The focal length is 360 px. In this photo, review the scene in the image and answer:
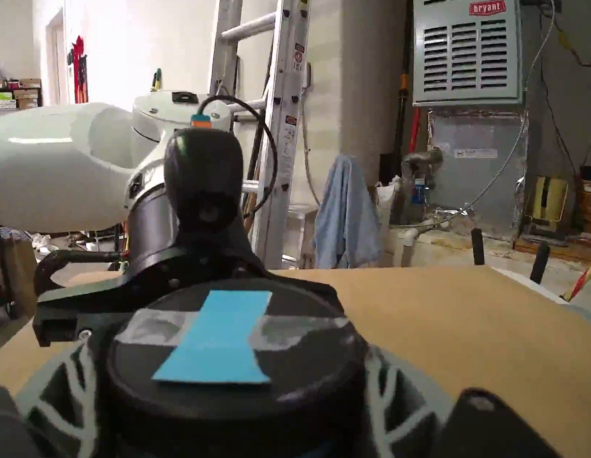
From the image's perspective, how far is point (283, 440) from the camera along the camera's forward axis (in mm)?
74

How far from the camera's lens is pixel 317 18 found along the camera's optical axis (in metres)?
1.429

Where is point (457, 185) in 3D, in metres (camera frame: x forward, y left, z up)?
(1.419, -0.629, 0.169)

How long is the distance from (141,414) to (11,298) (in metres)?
2.137

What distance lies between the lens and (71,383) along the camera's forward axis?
0.242 ft

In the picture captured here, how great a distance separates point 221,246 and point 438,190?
4.740 ft

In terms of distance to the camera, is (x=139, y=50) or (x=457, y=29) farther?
(x=139, y=50)

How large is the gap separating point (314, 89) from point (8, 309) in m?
1.974

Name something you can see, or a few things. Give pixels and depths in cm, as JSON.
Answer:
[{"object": "lid", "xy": [233, 357], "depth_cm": 8.7}]

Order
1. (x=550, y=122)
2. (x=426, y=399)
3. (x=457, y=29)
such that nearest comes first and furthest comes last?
(x=426, y=399) → (x=457, y=29) → (x=550, y=122)

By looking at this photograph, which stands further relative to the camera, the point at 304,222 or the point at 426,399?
the point at 304,222

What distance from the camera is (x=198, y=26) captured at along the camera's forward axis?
2023mm

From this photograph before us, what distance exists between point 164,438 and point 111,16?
3.556m

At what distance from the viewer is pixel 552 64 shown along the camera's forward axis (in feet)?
4.971

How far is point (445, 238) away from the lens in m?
1.327

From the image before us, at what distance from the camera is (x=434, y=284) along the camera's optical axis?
0.362 metres

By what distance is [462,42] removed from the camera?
1.155m

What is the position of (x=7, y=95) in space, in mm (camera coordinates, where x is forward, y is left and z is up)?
(4101, 3955, 1930)
